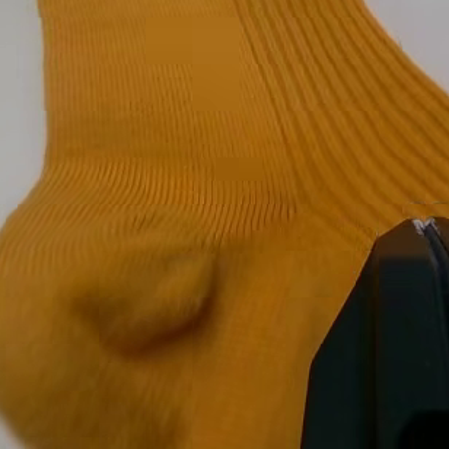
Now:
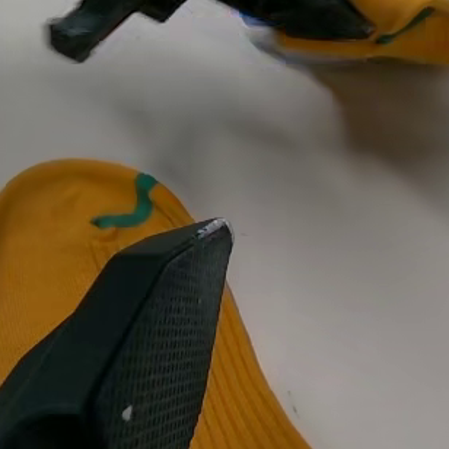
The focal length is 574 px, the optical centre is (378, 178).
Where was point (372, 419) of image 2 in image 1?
out of view
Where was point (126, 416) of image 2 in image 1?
on the gripper
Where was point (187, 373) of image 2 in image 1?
on the gripper
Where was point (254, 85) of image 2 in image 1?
out of view
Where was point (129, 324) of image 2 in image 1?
on the gripper
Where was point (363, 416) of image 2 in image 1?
out of view
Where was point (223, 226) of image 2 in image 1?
on the gripper
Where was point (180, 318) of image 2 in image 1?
on the gripper
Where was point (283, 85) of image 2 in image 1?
out of view
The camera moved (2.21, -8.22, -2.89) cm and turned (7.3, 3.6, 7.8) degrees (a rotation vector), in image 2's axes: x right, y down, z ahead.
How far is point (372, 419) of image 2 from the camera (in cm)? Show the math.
Same point in image 1: out of view, so can't triangulate
Depth ≈ 17.8 cm
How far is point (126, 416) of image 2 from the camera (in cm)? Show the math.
Same point in image 1: it moves with the camera, so can't triangulate
Depth ≈ 6.2 cm
